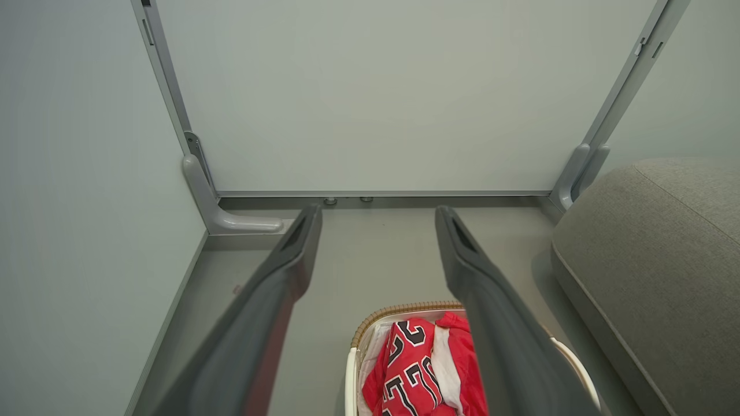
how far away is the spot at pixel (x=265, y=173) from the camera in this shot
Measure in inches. 26.6 in.
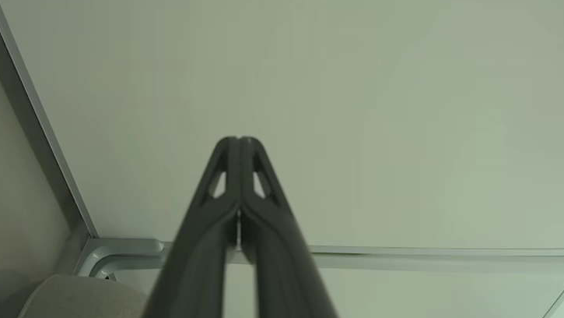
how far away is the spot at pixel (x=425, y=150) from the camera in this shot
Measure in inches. 28.5 in.
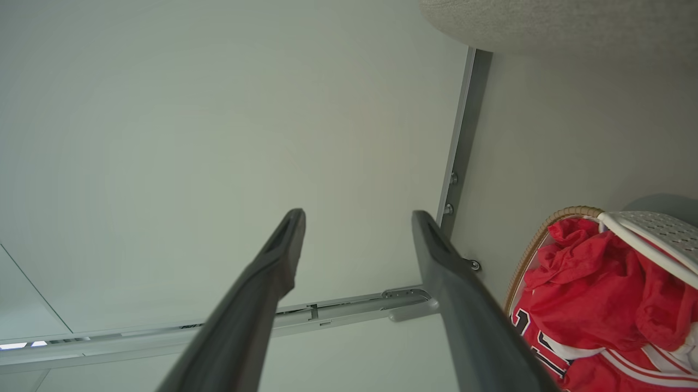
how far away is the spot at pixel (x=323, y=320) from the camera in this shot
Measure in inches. 31.8 in.
